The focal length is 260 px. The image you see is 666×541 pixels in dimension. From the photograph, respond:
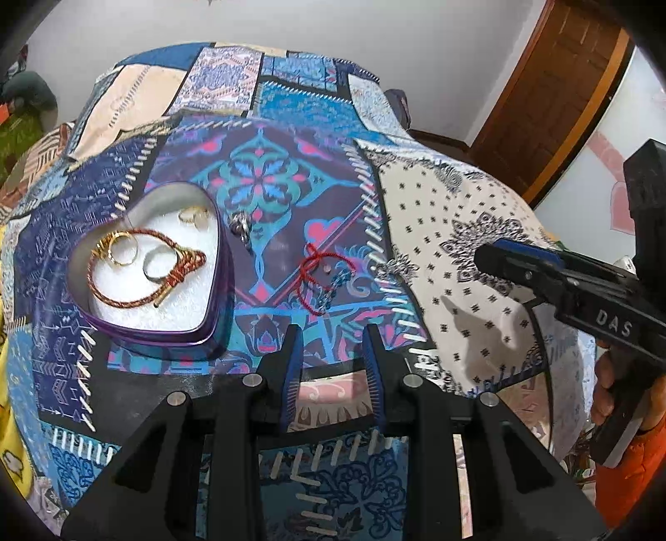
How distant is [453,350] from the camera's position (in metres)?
0.164

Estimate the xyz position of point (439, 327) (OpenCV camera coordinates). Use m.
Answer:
(0.076, 0.043, 0.170)

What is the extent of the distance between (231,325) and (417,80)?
1.792 m

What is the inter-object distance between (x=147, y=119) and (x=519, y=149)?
2.039 metres

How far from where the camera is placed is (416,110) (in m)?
1.488

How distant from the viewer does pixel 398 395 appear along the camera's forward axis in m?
0.072

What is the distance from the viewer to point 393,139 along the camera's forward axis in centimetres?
45.1

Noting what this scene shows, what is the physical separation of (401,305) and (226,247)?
0.381 ft

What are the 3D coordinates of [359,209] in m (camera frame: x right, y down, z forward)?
(0.020, -0.047, 0.200)

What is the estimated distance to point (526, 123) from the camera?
3.952ft

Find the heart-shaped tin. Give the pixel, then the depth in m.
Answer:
(183,333), 0.088 m

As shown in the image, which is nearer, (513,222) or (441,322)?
(441,322)

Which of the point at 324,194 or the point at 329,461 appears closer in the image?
the point at 329,461

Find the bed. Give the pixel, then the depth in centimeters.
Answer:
[458, 233], 23.3 centimeters

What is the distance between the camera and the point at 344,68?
537 millimetres

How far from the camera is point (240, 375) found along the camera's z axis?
11.3 cm

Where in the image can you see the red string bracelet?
(316,271)

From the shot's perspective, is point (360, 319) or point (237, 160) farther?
point (237, 160)

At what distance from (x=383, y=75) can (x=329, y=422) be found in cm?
168.4

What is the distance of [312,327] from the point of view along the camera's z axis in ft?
0.478
